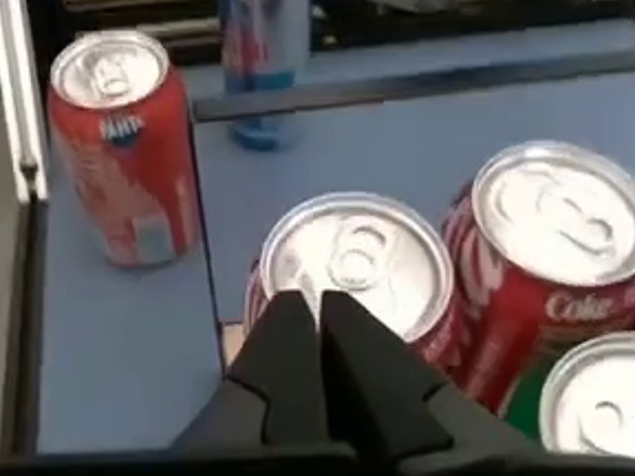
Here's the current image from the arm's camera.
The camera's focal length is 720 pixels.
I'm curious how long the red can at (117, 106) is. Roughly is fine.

About 124 millimeters.

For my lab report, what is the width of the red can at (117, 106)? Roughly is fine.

About 59 millimeters.

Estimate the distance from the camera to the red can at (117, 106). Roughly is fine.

About 317 millimeters.

